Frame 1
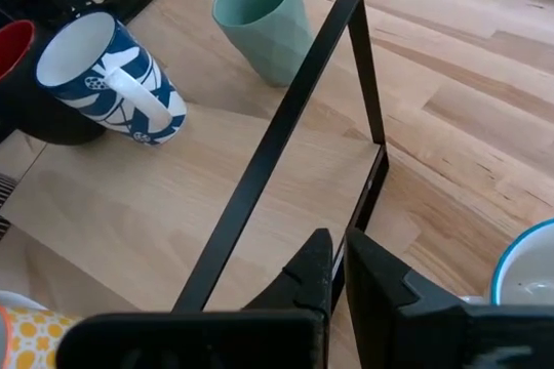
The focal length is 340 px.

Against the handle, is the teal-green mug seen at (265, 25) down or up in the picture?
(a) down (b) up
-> (b) up
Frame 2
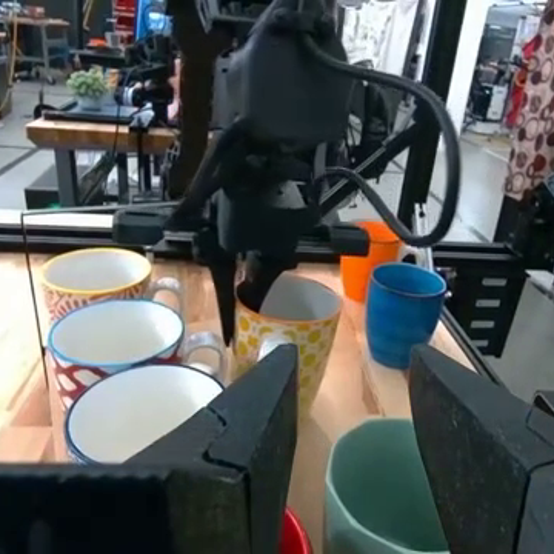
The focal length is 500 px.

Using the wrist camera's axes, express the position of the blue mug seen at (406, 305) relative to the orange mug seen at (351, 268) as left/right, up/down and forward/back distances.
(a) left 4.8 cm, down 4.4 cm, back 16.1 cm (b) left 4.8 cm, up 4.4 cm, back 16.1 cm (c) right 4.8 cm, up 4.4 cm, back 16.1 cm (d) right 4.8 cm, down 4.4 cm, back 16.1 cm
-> (d) right 4.8 cm, down 4.4 cm, back 16.1 cm
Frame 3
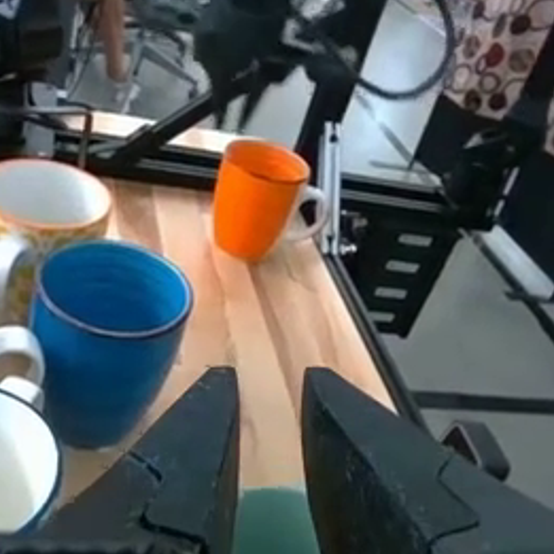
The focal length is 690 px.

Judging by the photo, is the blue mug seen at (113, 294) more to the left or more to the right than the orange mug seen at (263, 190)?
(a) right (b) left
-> (b) left
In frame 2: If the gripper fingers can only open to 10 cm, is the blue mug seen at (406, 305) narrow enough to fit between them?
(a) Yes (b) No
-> (a) Yes
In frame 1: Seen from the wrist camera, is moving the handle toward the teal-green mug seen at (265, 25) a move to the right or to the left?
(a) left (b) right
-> (b) right
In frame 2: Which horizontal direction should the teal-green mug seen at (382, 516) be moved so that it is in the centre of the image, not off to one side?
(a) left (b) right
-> (a) left
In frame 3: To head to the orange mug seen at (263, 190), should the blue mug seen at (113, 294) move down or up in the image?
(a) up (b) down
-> (a) up
